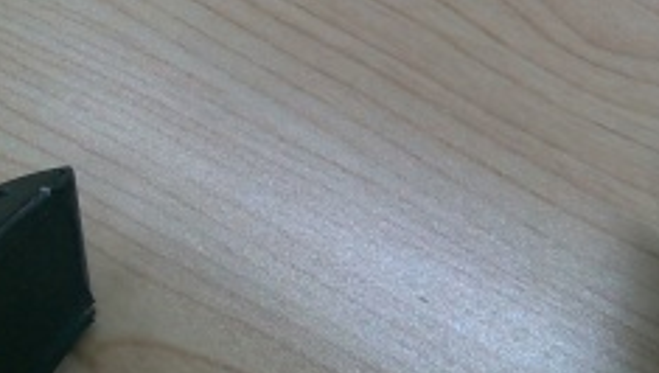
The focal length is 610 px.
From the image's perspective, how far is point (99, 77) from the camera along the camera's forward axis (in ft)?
0.377

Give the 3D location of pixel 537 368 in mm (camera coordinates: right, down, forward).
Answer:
(32, 28, 94)

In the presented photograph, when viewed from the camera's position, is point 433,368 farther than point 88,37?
No

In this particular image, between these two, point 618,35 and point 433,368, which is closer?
point 433,368

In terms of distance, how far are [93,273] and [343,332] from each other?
4.2 centimetres

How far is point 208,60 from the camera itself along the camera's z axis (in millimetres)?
116

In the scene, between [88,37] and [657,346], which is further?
[88,37]

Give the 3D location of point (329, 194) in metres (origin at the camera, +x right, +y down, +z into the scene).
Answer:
(0.000, 0.001, 0.105)

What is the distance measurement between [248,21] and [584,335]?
83 mm

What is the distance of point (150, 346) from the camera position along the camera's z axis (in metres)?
0.096

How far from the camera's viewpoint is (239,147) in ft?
0.357

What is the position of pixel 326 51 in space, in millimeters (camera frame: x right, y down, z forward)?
(-1, -26, 117)

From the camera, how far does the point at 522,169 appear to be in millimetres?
107

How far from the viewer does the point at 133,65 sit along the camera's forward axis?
0.116m

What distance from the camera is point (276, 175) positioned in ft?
0.351

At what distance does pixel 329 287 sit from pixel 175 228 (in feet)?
0.091

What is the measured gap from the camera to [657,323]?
0.097m

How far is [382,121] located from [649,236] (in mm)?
49

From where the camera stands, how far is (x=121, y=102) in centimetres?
11.3

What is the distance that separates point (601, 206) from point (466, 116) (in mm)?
28

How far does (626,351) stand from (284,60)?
0.252 feet
